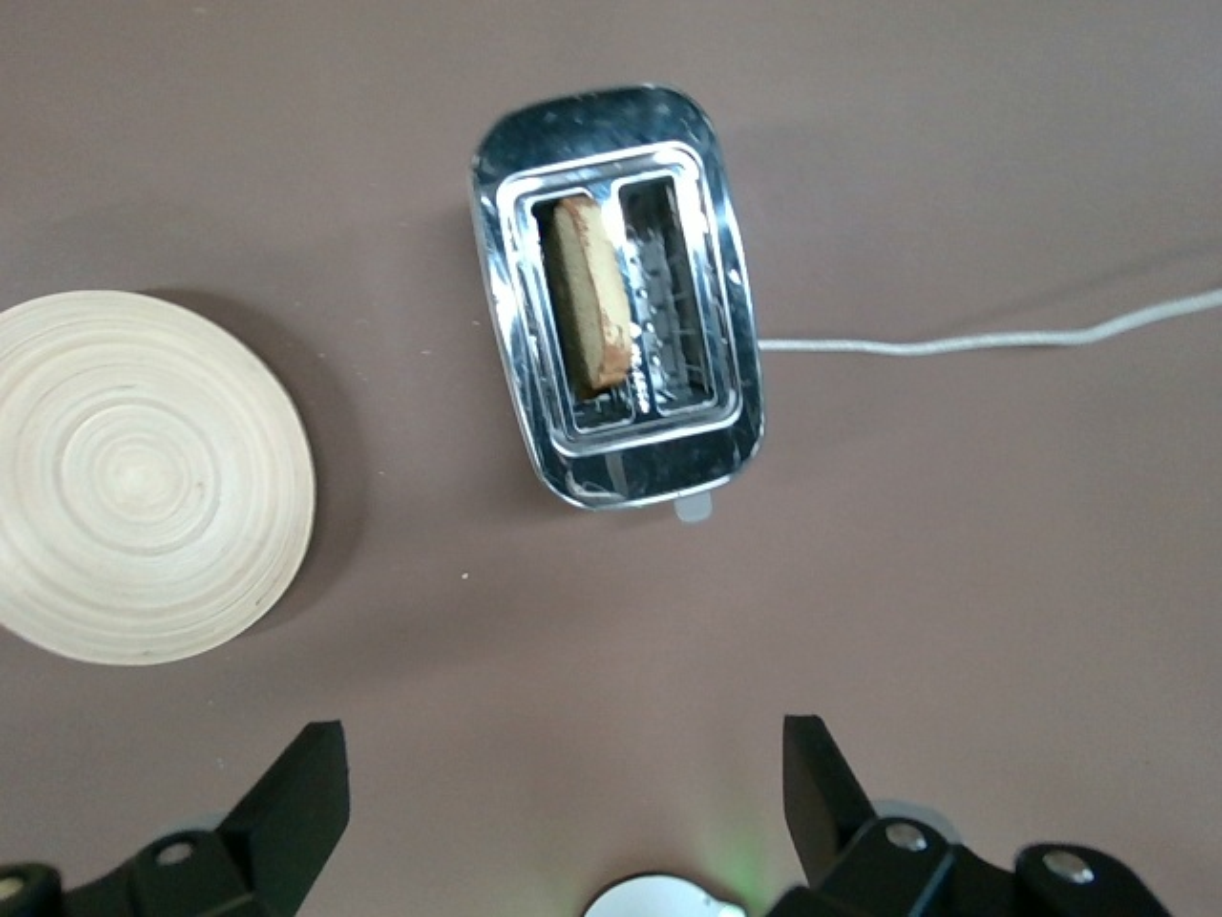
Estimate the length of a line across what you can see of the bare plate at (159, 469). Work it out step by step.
Actual size ≈ 29.7 cm
Edges: (157, 300), (157, 661)
Size in pixels = 661 - 300 = 361 px
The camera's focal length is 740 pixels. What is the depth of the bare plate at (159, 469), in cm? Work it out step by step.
Distance from the camera = focal length · actual size / size in pixels = 740 · 29.7 / 361 = 60.9 cm
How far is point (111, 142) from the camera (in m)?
0.569
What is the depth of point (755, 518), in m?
0.653
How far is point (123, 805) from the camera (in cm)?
66.1
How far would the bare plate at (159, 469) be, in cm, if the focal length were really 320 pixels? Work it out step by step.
Distance from the camera = focal length · actual size / size in pixels = 320 · 29.7 / 361 = 26.3 cm
